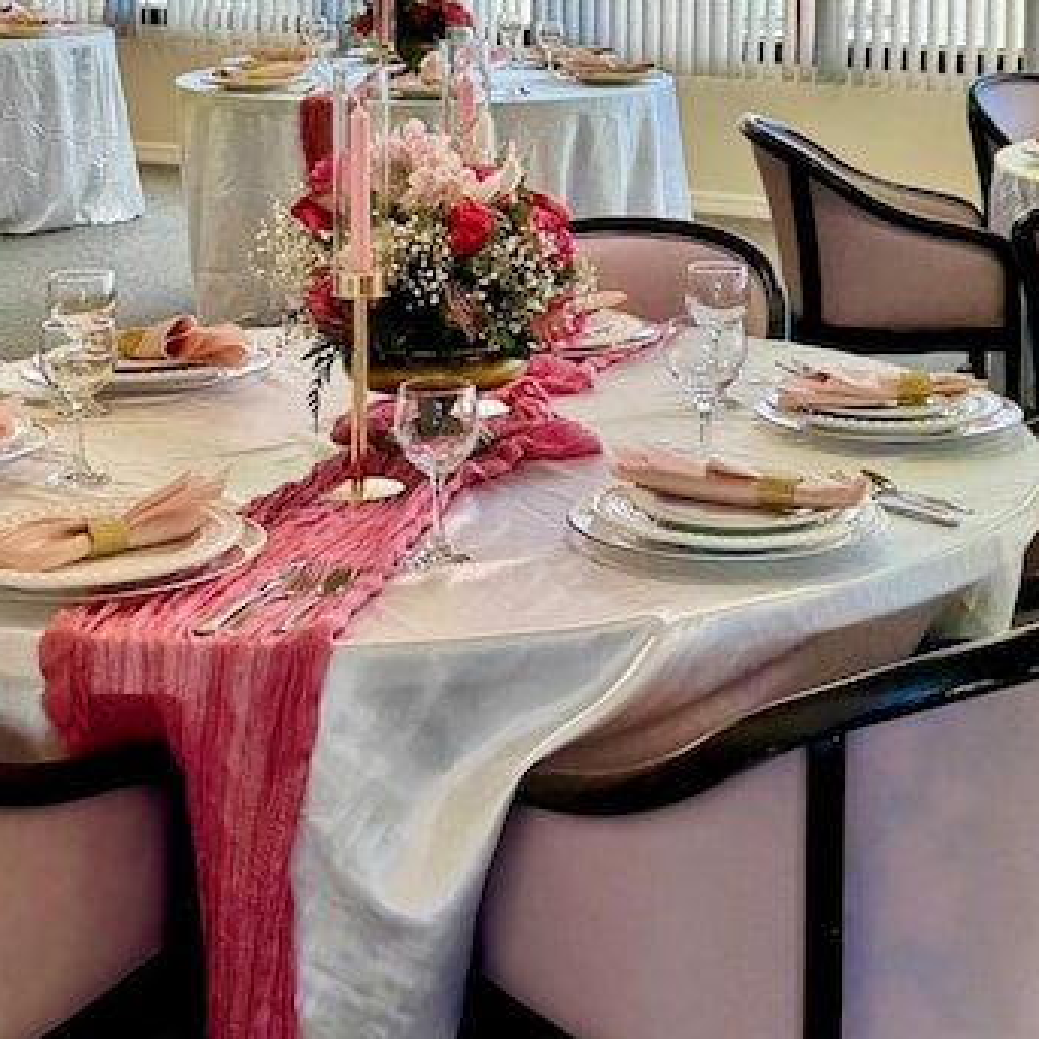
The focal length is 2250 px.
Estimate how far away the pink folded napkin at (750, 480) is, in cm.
222.1
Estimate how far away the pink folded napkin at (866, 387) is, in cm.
268.6
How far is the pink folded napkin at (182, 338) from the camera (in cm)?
287.7
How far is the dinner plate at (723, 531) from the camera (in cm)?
214.3
